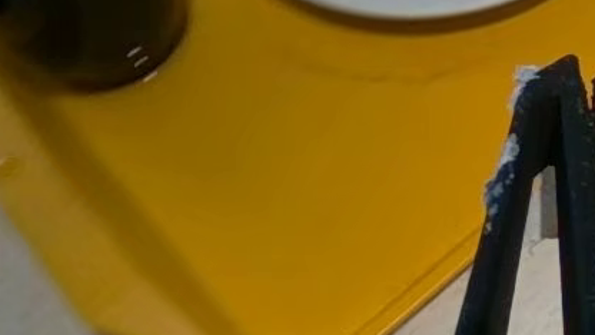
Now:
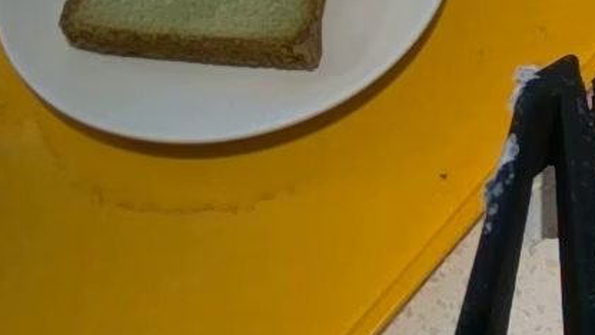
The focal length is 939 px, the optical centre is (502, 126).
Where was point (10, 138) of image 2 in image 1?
out of view
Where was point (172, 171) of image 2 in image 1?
[355, 43]
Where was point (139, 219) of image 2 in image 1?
[322, 81]
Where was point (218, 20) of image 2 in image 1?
out of view
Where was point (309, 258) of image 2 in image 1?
[474, 134]
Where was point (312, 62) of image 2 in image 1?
out of view
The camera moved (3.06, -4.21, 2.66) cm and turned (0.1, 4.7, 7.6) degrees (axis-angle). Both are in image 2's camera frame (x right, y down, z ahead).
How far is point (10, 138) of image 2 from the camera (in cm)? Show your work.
In image 1: out of view, so can't triangulate
Estimated depth ≈ 38.1 cm
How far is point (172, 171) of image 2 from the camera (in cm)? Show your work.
In image 1: (355, 43)
Lens distortion: small
Without the rotation = (355, 43) rotated by (-0.1, -4.7, -7.6) degrees = (265, 69)
Disparity in y = 69 − 171 = -102 px
Pixels from centre = 69 − 126 = -57 px
Depth = (focal length × move down − pixels from centre × move ahead) ÷ disparity = (939 × (-4.21) − (-57) × 2.66) ÷ (-102) = (-3953.19 − (-151.62)) ÷ (-102) = -3801.57 ÷ (-102) = 37.3 cm
